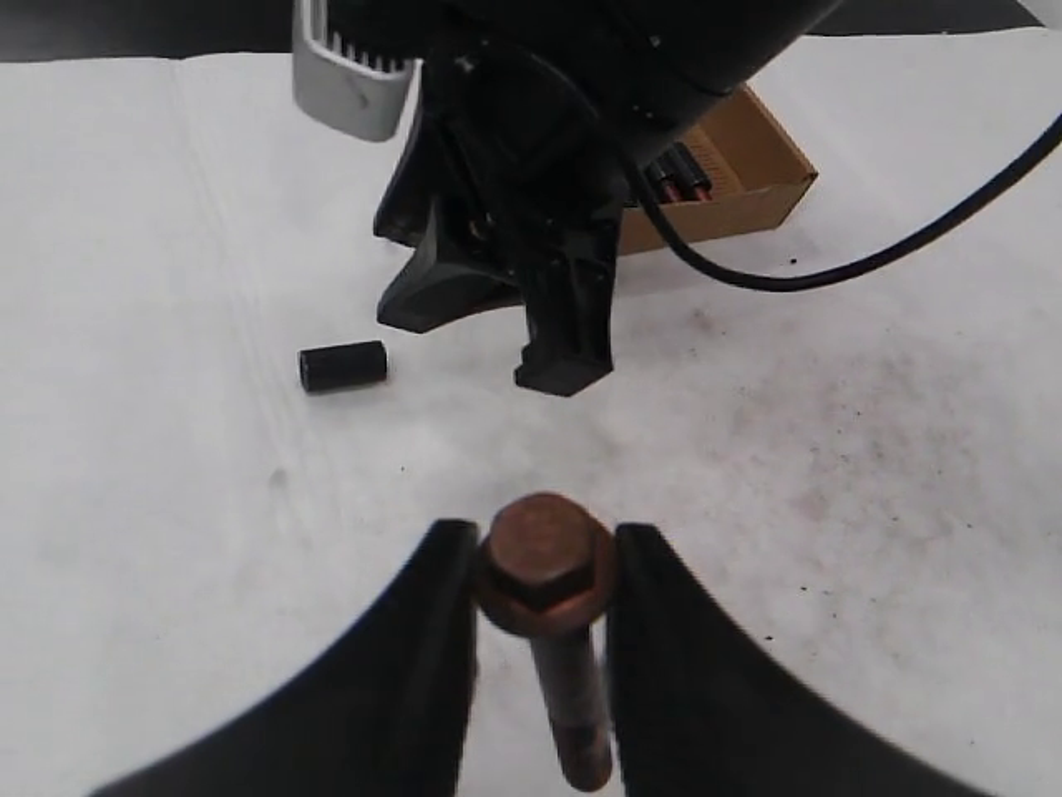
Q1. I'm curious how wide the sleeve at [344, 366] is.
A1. 1.8 centimetres

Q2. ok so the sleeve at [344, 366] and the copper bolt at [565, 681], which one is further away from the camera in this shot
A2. the sleeve

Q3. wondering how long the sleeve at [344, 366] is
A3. 3.6 centimetres

